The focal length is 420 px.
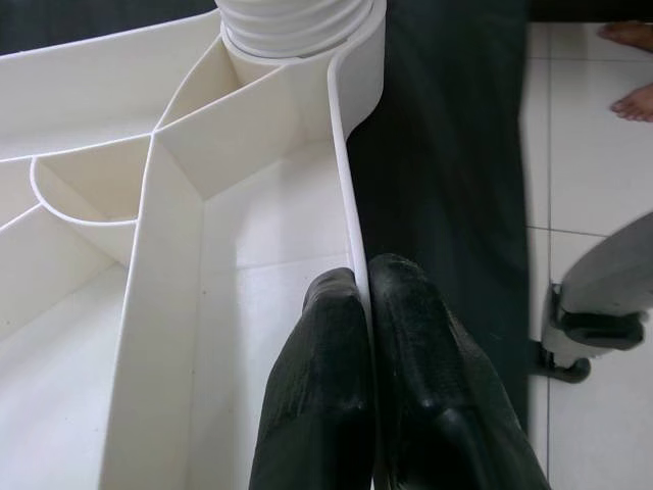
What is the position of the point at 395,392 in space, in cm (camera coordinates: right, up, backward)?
(1.0, -2.2, -6.3)

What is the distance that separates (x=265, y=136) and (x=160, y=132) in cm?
3.9

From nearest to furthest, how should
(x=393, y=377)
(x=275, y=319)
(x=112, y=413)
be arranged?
(x=393, y=377) → (x=112, y=413) → (x=275, y=319)

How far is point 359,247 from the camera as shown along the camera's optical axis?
3.61 inches

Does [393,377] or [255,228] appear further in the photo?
[255,228]

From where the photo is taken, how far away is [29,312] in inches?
6.51

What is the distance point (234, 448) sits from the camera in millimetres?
119

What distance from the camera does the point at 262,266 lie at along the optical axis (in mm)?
148

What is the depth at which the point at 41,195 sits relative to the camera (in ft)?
0.498

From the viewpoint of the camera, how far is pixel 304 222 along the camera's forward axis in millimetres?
154

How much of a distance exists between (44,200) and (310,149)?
0.334 feet

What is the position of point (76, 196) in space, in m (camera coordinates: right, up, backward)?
(-0.105, 0.020, -0.169)

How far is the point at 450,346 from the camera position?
0.062 meters

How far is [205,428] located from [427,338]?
3.52 inches

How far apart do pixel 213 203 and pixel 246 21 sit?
0.228 feet

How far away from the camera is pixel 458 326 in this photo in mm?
68

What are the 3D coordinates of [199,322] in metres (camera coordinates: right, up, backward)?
(-0.045, -0.027, -0.142)

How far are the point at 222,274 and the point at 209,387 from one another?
0.040 meters

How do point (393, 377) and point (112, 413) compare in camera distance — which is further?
point (112, 413)

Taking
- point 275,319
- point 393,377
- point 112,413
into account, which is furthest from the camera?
point 275,319

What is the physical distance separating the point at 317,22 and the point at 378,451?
130 mm

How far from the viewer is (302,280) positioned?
0.462ft

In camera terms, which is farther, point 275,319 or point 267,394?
point 275,319
